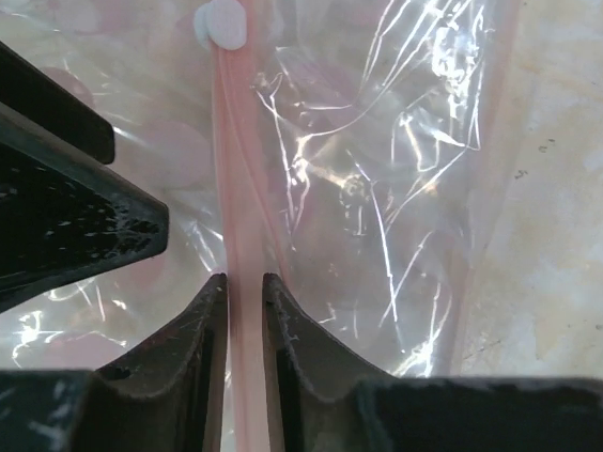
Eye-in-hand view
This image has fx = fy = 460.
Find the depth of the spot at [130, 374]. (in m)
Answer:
I'd estimate 0.071 m.
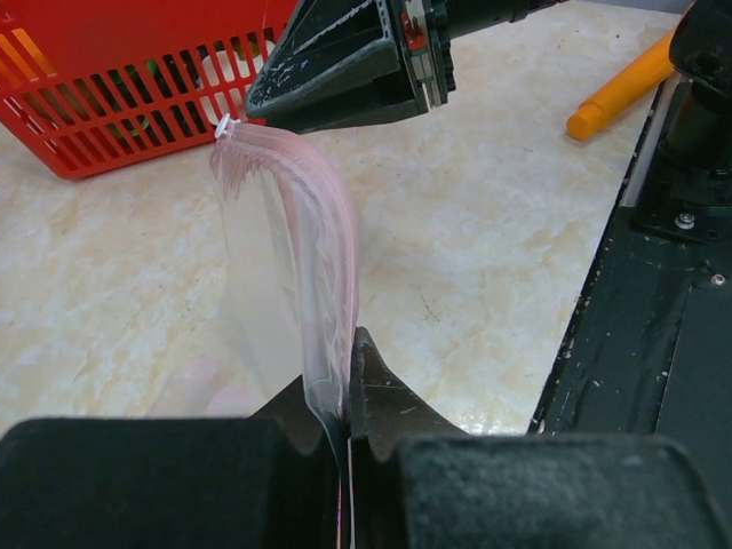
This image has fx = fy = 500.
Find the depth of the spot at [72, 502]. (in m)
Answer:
I'd estimate 0.030 m.
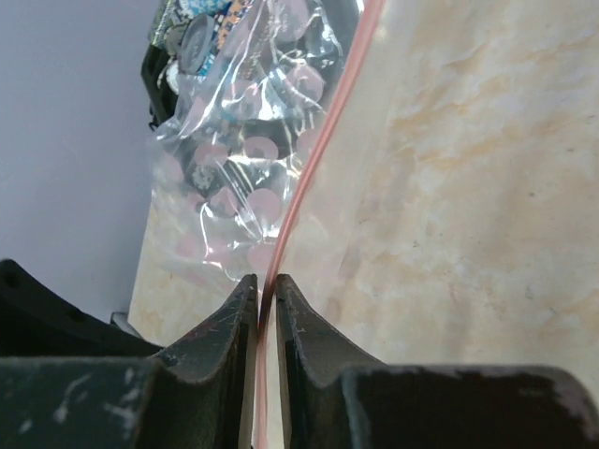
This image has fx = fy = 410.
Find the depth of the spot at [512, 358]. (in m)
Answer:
I'd estimate 0.203 m.
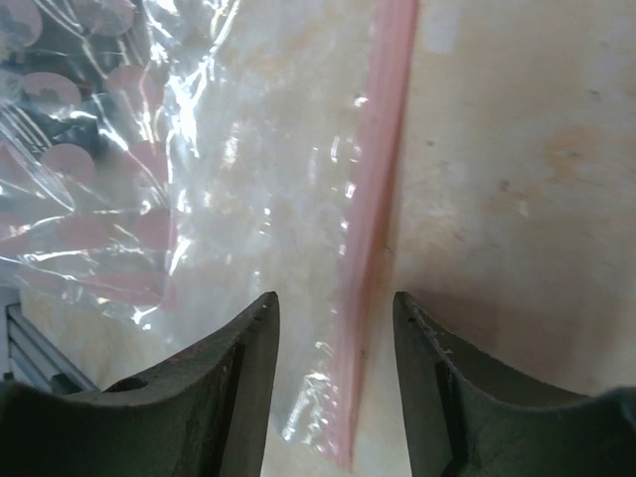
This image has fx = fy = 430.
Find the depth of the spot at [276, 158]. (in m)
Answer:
I'd estimate 0.191 m.
